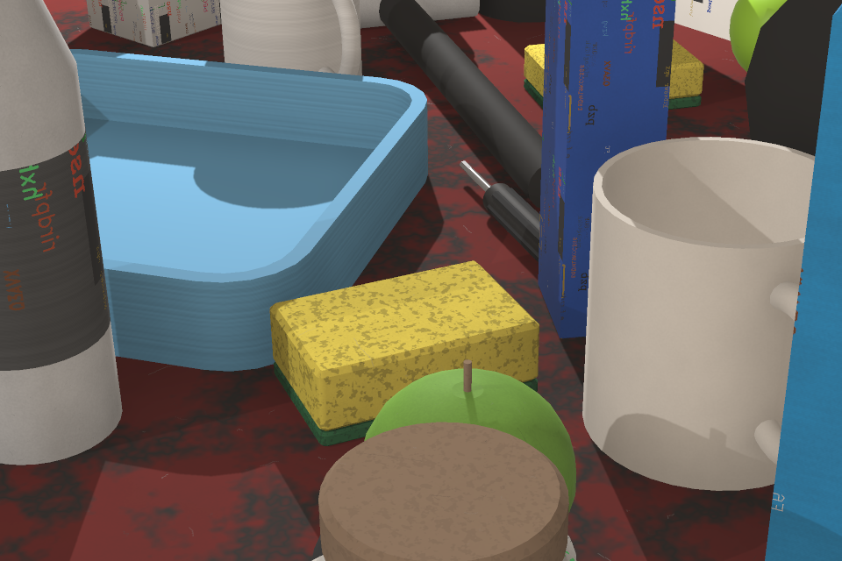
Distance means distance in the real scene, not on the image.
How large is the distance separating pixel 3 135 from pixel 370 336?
0.15 metres

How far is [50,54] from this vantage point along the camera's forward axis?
478 millimetres

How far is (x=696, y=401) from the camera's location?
1.624ft

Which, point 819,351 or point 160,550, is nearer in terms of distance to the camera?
point 819,351

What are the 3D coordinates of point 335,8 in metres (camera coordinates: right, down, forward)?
(-0.045, -0.142, 0.767)

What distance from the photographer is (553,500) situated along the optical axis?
0.32 metres

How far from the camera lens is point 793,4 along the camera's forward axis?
0.53m

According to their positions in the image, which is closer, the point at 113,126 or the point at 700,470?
the point at 700,470

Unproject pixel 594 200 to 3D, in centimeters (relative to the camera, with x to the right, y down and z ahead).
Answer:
(6.0, -2.8, 50.6)

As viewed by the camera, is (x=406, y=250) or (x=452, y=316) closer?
(x=452, y=316)

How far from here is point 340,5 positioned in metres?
0.76

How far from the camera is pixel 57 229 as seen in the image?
49.5 centimetres

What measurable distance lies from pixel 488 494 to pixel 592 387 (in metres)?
0.21

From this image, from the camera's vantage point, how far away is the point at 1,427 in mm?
523

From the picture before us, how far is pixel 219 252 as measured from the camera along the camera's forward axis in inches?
26.27

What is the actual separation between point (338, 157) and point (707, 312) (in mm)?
321

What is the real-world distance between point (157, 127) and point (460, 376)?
38.8 centimetres
